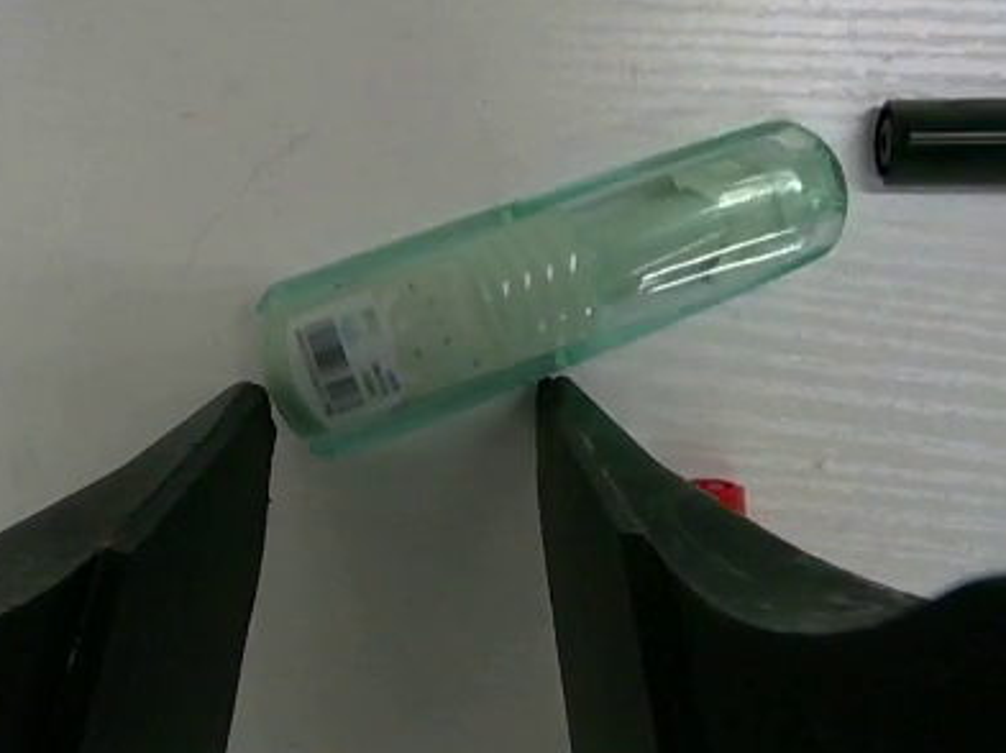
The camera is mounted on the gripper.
- camera range to the barcode label seen at (344, 347): 15 centimeters.
